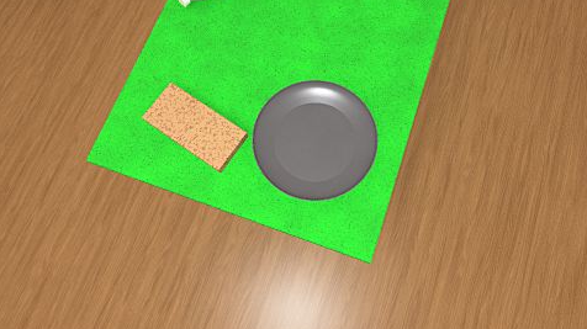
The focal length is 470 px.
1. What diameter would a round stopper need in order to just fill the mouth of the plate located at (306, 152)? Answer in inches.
9 inches
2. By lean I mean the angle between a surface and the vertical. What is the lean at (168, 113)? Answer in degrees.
90°
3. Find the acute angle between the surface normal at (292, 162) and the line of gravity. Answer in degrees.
0°
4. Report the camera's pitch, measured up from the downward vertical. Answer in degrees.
13°
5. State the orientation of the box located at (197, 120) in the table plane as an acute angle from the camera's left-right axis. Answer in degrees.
35°
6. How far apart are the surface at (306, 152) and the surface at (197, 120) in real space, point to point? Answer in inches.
8 inches
